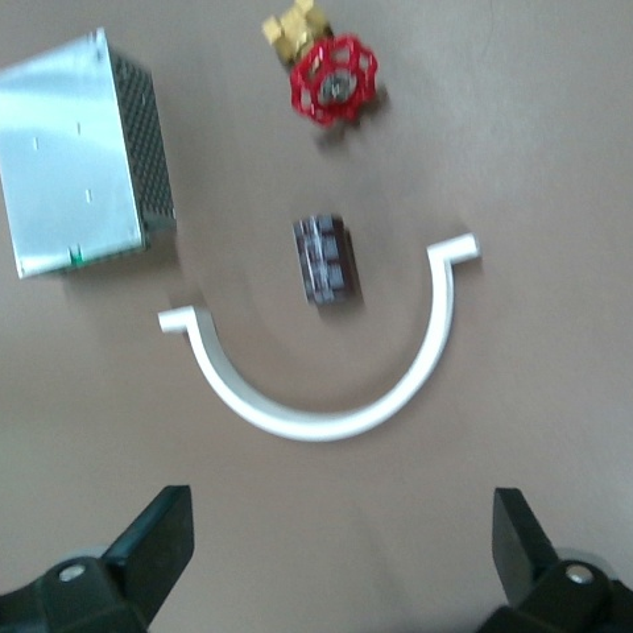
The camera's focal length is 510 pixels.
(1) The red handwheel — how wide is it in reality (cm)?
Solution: Around 4.8 cm.
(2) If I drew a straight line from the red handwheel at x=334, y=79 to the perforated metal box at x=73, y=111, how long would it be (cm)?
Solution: Around 16.9 cm.
